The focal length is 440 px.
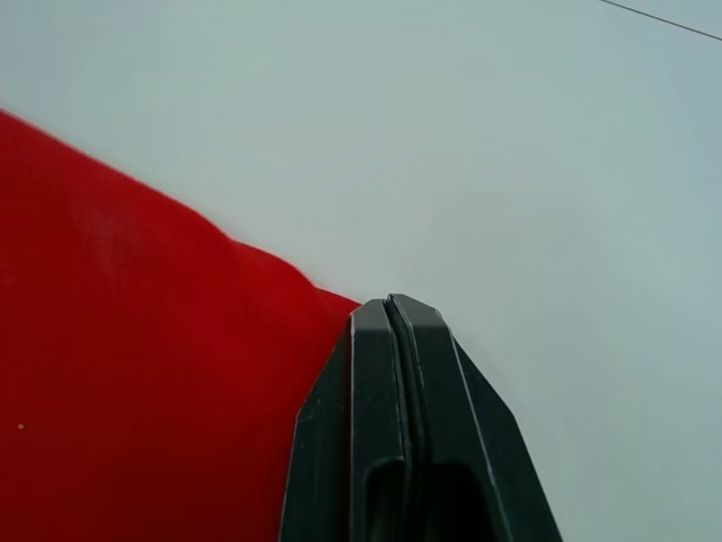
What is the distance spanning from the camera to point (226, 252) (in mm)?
102

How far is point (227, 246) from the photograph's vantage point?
0.103 metres

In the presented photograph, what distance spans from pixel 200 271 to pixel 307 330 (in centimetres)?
2.8

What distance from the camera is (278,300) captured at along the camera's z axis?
10.0 cm

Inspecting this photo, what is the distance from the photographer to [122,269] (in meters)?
0.096

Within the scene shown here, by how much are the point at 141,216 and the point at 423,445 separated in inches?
3.23

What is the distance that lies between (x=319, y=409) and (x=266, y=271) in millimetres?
47

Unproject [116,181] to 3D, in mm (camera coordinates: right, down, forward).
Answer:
(-60, -21, 108)

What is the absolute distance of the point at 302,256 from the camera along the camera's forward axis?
0.104m

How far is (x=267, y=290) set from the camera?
10.1 centimetres

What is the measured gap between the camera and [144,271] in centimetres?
9.7

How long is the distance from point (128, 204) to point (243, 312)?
0.038 metres

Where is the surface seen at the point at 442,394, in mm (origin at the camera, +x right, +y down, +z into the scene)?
(11, 17, 61)

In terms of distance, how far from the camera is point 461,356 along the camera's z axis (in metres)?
0.070

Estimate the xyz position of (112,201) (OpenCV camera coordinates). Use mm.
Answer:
(-58, -16, 102)

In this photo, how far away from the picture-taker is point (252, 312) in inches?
3.88

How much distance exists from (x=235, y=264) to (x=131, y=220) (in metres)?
0.026

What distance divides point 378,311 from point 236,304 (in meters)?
0.035
